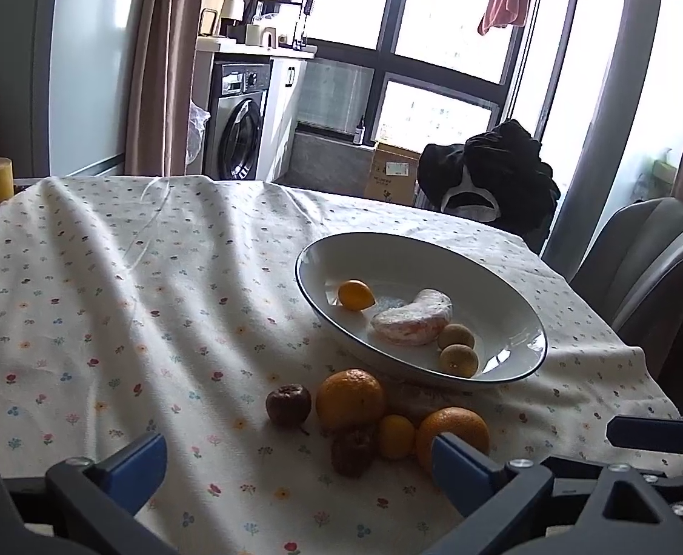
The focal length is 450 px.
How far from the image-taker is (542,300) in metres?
0.487

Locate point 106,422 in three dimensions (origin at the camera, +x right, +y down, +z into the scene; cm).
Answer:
(-13.0, 7.8, 21.5)

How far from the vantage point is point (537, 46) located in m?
2.130

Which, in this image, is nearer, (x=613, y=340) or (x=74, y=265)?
(x=74, y=265)

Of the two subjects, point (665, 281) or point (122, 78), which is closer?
point (665, 281)

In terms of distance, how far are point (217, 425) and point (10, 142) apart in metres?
0.991

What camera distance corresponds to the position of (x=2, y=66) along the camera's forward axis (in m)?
0.734

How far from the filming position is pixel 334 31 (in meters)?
2.673

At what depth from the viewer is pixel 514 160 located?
1.265 m

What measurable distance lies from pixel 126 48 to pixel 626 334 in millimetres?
1479

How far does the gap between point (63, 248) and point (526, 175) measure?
1.244 metres

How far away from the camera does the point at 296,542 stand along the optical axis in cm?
18.2

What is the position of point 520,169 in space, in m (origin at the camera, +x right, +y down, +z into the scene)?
(0.540, -0.332, 1.261)

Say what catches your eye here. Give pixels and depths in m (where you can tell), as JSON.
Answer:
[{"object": "grey chair", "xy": [651, 266]}, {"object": "white plate", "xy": [426, 266], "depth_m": 0.426}]

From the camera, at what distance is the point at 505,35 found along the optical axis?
2.427 meters

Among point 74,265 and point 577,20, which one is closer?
point 74,265

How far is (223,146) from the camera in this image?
1787 millimetres

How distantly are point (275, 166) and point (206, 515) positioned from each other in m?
2.623
